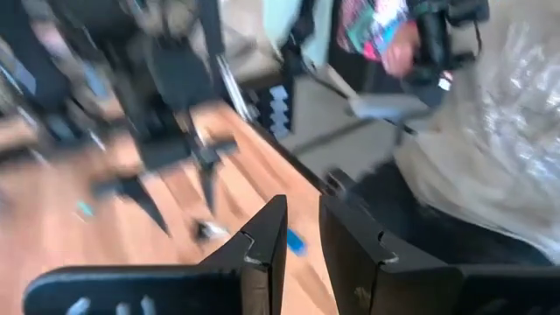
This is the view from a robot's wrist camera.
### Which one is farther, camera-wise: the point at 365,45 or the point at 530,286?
the point at 365,45

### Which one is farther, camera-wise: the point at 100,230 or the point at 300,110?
the point at 300,110

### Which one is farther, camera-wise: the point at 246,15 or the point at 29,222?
the point at 246,15

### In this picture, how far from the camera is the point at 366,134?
2.20 m

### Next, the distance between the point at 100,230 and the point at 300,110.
2.15 m

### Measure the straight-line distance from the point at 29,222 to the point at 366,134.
2.07 m

